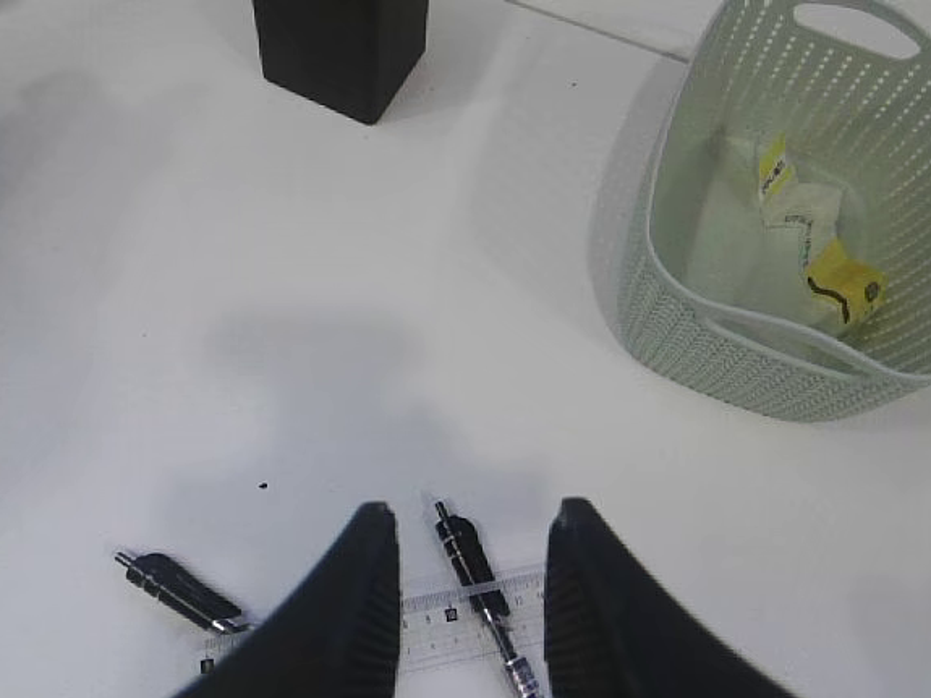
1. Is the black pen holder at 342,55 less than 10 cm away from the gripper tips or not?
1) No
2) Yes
1
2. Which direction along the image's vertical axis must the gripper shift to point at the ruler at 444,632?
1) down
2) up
1
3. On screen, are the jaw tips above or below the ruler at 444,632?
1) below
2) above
2
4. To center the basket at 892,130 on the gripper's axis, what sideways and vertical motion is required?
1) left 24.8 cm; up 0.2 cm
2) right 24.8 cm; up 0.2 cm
2
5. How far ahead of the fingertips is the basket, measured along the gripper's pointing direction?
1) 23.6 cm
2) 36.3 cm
2
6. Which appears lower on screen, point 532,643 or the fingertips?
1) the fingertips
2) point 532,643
2
